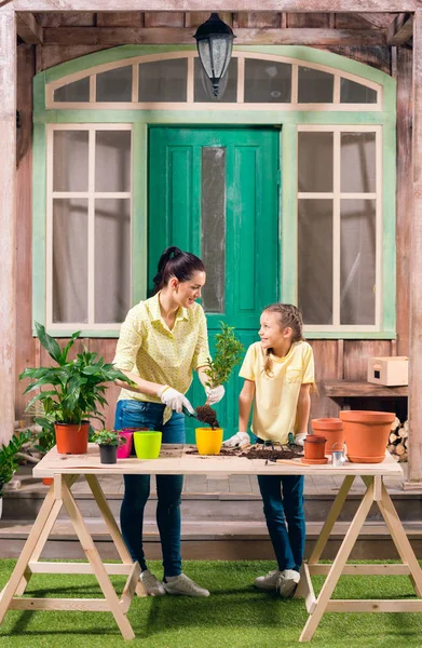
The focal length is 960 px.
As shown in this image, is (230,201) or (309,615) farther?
(230,201)

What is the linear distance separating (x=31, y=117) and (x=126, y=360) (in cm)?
319

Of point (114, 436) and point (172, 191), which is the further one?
point (172, 191)

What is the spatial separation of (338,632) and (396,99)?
4.17 m

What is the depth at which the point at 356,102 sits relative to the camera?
7141 millimetres

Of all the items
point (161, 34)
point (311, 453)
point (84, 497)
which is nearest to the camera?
point (311, 453)

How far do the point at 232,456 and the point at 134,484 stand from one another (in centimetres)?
64

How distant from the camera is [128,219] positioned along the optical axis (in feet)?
23.5

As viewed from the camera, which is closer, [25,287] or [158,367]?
[158,367]

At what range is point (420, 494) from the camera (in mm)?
5707

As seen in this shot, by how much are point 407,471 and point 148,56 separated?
11.6 feet

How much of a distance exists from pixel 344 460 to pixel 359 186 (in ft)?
11.2

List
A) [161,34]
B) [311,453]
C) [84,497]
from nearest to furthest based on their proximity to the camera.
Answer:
[311,453] → [84,497] → [161,34]

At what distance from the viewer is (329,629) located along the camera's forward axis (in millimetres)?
4434

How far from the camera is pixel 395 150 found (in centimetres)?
711

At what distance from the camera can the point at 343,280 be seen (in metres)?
7.23

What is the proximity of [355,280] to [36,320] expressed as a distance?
241 cm

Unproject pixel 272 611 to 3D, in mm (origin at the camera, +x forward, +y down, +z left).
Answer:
(4676, 1400, -300)

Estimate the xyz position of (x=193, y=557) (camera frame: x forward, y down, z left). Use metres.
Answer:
(5.45, 1.33, 0.10)

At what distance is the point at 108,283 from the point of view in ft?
23.7

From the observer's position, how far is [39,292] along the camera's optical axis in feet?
23.6

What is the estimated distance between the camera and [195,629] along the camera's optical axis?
4.42 meters

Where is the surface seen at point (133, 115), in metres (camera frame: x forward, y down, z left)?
(7.09, -1.54, 0.57)
